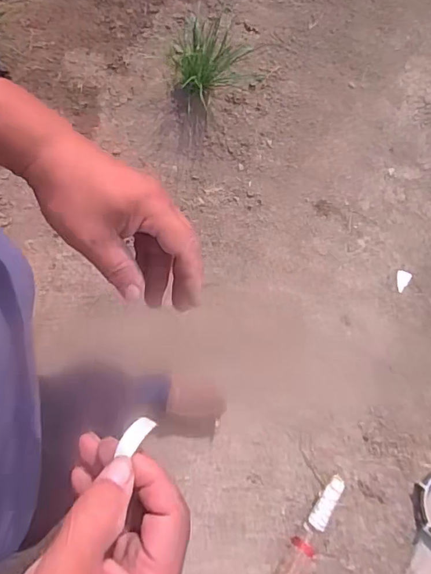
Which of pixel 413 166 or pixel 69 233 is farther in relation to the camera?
pixel 413 166

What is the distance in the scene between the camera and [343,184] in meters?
1.333

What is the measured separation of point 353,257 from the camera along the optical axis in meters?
1.306

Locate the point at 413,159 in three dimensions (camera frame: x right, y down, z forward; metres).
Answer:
(0.600, -0.401, 1.347)

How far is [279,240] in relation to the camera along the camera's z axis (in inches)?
50.81

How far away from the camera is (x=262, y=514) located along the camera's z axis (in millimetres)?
1239

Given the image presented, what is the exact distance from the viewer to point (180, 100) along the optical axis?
4.290ft

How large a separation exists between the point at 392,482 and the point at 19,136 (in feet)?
3.992

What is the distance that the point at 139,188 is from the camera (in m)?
0.311

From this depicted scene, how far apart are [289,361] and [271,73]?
850 millimetres

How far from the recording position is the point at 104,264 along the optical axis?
327mm

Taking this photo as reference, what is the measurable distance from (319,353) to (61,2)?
1.341m

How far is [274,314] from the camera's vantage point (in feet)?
4.190

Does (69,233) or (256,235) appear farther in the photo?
(256,235)

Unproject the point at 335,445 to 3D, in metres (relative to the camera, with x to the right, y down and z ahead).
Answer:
(0.288, 0.345, 1.260)

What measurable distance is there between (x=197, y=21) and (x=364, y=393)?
1.157m

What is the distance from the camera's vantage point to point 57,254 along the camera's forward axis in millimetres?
1243

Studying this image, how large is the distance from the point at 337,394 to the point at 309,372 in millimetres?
84

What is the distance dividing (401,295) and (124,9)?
1.227 m

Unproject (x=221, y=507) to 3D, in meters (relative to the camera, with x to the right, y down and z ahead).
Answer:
(0.013, 0.472, 1.249)
